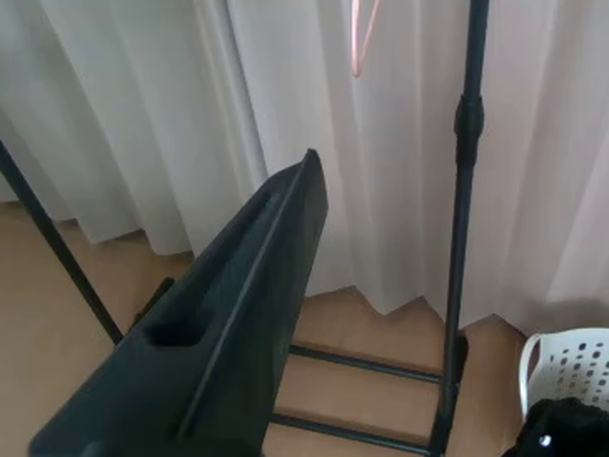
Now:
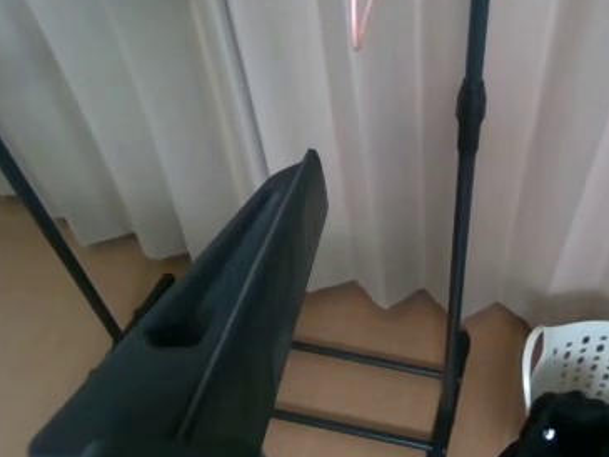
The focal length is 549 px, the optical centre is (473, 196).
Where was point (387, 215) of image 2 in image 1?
[387, 222]
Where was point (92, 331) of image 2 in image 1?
[93, 333]
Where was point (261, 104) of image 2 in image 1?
[262, 112]
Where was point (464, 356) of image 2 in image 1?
[462, 361]
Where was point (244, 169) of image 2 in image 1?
[244, 169]
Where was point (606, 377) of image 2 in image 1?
[602, 383]
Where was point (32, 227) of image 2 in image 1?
[34, 230]
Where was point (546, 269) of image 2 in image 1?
[544, 277]
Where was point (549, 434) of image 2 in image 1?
[545, 441]
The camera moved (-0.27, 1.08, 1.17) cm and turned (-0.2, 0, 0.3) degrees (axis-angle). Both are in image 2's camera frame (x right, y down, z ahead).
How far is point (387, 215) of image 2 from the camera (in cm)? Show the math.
In image 1: (387, 222)
Lens distortion: small
Without the rotation = (387, 222) rotated by (0.2, 0, -0.3) degrees = (387, 221)
Disparity in y = 221 − 215 = 6 px, too small to triangulate
Estimated depth ≈ 116.3 cm
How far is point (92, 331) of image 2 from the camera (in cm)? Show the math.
In image 1: (93, 333)
Lens distortion: small
Without the rotation = (93, 333) rotated by (0.2, 0, -0.3) degrees = (94, 333)
Disparity in x = 94 − 92 = 2 px, too small to triangulate
Estimated depth ≈ 130.2 cm
